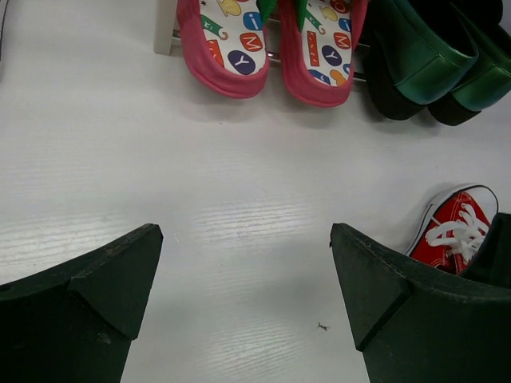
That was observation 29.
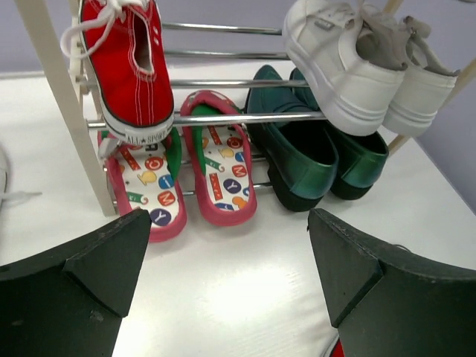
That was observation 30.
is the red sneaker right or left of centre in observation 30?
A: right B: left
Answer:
B
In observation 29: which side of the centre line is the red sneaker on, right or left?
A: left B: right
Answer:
B
